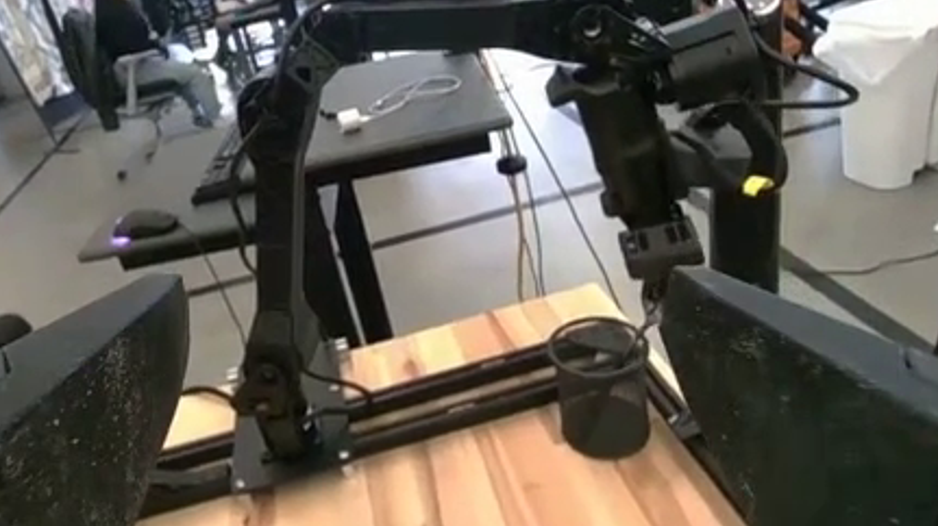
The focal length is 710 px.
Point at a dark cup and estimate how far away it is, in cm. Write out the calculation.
Location: (599, 348)
Edge pixels: (597, 318), (601, 457)
Size in the image = √((601 − 597)² + (457 − 318)²) = 139 px
Actual size ≈ 13.3 cm
Depth = focal length × actual size ÷ size in the image = 710 × 13.3 ÷ 139 = 67.9 cm
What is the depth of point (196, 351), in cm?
251.2
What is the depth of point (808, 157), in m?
2.924
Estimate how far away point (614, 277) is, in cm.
239.6
